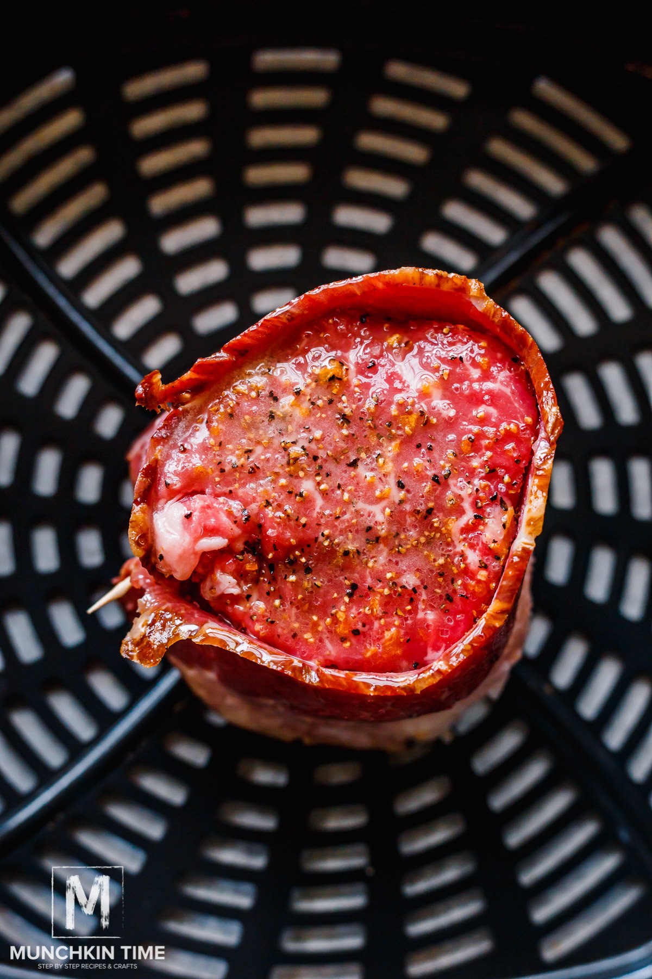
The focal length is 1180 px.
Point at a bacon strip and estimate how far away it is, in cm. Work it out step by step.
Location: (287, 668)
Opposite edges: (255, 695), (458, 276)
Size in pixels = √((458 - 255)² + (695 - 276)²) = 466 px
True size ≈ 7.4 cm
Depth = focal length · true size / size in pixels = 1180 · 7.4 / 466 = 18.7 cm
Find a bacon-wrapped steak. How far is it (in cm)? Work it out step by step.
Location: (345, 511)
Opposite edges: (239, 723), (462, 280)
Size in pixels = √((462 - 239)² + (723 - 280)²) = 496 px
True size ≈ 7.9 cm
Depth = focal length · true size / size in pixels = 1180 · 7.9 / 496 = 18.8 cm
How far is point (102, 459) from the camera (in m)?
0.233
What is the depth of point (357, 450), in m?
0.191
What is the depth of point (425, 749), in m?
0.229
